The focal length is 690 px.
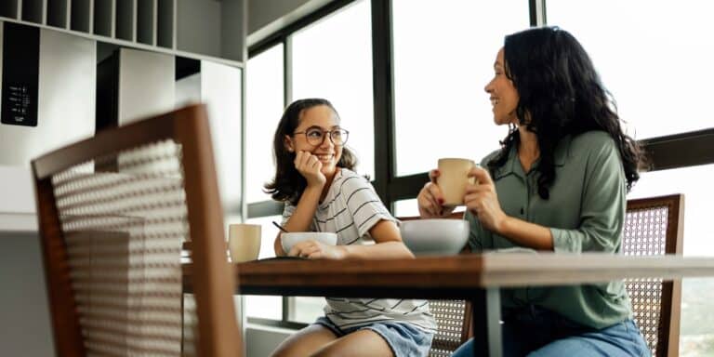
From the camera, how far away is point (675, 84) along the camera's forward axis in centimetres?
200

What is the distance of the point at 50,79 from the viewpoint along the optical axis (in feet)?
9.84

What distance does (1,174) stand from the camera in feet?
7.54

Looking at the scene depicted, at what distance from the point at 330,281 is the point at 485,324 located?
6.9 inches

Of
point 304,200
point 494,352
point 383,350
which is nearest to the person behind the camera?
point 494,352

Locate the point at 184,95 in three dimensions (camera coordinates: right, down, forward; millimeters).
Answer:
(-855, -412, 3436)

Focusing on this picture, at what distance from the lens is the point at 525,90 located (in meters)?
1.48

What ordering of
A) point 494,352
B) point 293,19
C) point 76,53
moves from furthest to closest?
point 293,19, point 76,53, point 494,352

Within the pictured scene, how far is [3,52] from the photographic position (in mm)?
2875

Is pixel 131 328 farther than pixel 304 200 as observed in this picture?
No

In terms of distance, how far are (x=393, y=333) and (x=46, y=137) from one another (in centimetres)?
205

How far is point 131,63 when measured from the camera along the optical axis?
10.6 ft

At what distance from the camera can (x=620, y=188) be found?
1.33m

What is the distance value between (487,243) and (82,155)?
3.17 feet

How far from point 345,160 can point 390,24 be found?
123 centimetres

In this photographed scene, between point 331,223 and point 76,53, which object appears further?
point 76,53

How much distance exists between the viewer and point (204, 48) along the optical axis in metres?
3.95

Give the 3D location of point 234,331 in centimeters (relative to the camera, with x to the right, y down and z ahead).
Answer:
(-12, 15, 66)

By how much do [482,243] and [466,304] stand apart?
0.25m

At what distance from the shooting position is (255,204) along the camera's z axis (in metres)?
3.86

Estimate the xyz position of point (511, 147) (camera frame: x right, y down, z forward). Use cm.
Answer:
(36, -7, 161)

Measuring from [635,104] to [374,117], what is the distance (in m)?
1.26

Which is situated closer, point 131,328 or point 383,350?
point 131,328
